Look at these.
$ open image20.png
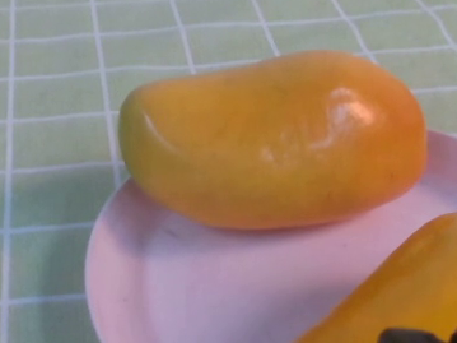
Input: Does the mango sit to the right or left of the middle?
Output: Right
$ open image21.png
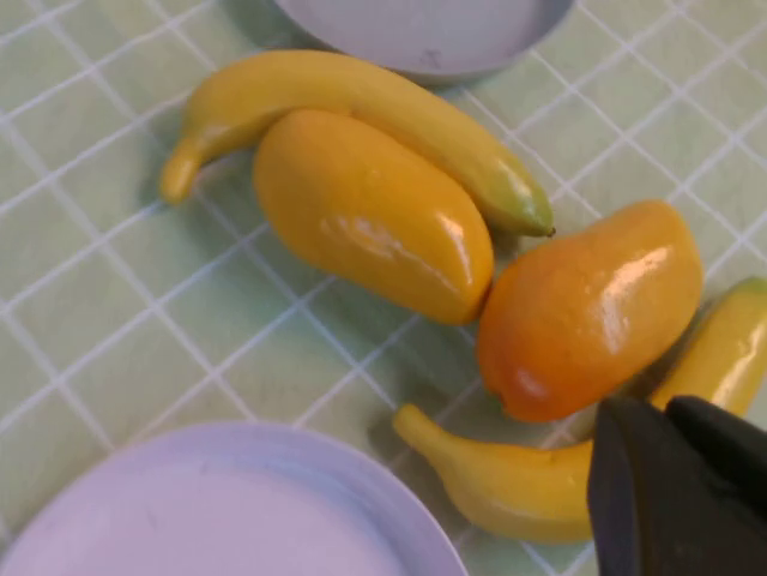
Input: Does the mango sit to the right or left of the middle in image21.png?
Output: Right
